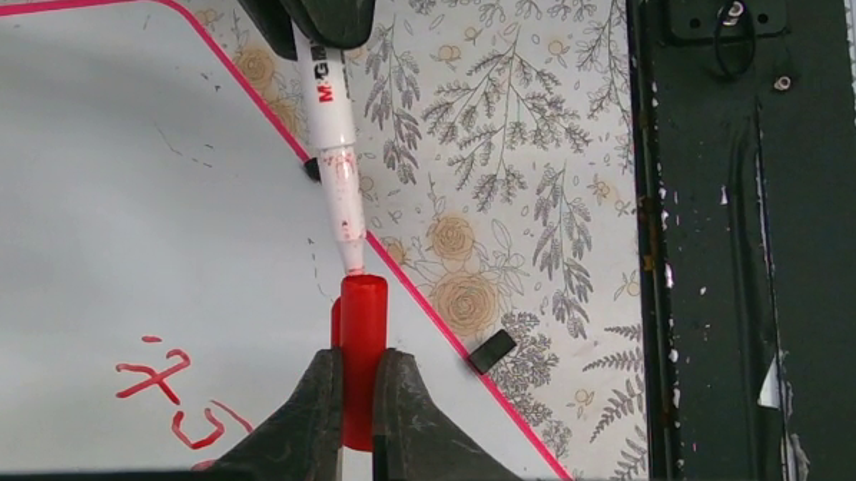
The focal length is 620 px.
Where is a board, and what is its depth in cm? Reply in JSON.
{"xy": [56, 265], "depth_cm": 26.2}
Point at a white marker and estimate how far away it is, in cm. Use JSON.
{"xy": [322, 65], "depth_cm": 13.0}
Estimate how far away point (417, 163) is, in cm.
39.4
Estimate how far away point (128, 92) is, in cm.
32.6
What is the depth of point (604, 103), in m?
0.386
